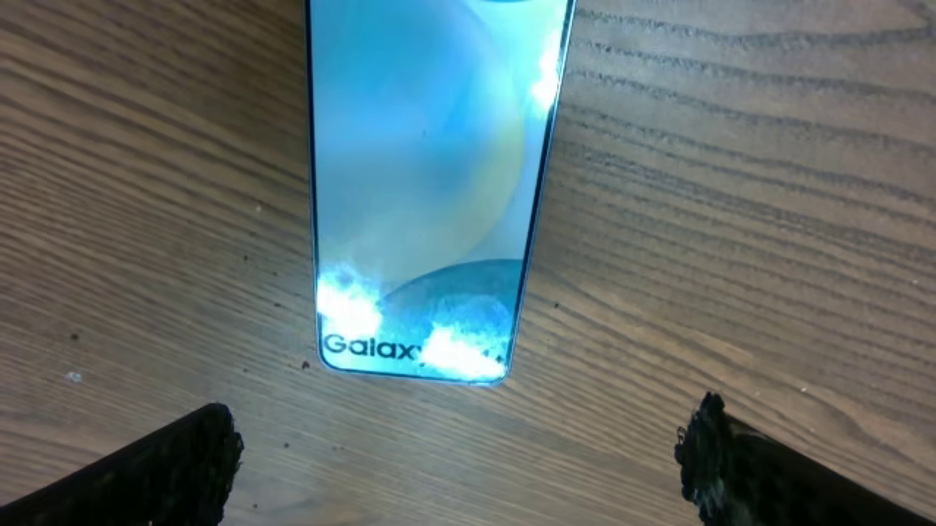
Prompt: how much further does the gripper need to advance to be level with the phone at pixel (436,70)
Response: 8 centimetres

